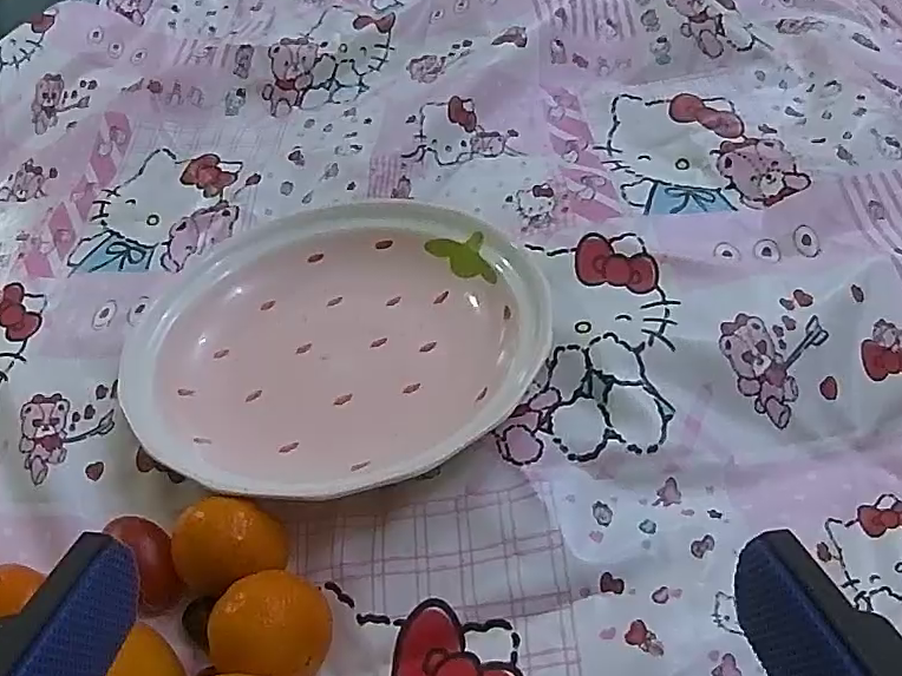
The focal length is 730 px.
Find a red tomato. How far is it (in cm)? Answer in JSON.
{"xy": [159, 572], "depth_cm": 25.1}
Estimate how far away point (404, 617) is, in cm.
24.2
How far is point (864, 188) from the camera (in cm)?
34.5
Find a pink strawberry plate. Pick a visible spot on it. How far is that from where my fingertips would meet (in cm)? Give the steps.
Where the fingertips would meet: pixel (442, 535), depth ~ 12.9 cm
Pink strawberry plate: pixel (337, 349), depth ~ 35.0 cm
Ahead = object depth - fingertip depth = 35.0 - 12.9 = 22.1 cm
Right of the fingertips ~ -4.9 cm
Down from the fingertips ~ -2.9 cm
Straight-line distance = sqrt(ahead**2 + right**2 + down**2) = sqrt(22.1**2 + (-4.9)**2 + (-2.9)**2) = 22.8 cm
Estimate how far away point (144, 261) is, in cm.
39.5
